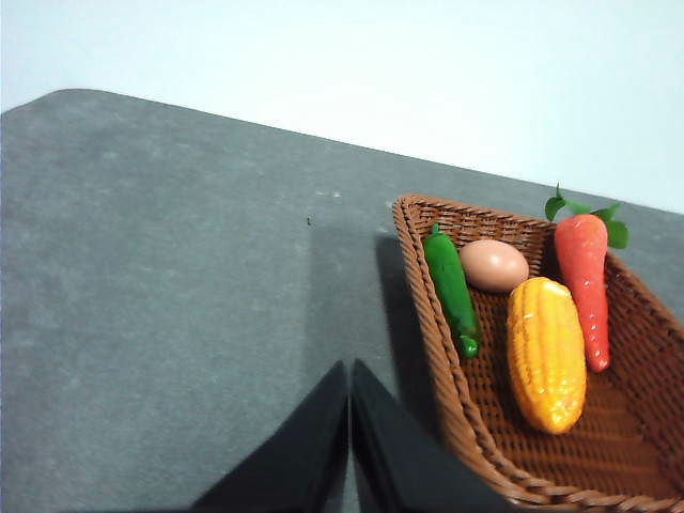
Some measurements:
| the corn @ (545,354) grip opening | 4.6cm |
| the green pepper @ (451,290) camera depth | 35.8cm |
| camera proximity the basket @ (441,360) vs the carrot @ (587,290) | the basket |
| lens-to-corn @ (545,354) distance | 28.8cm |
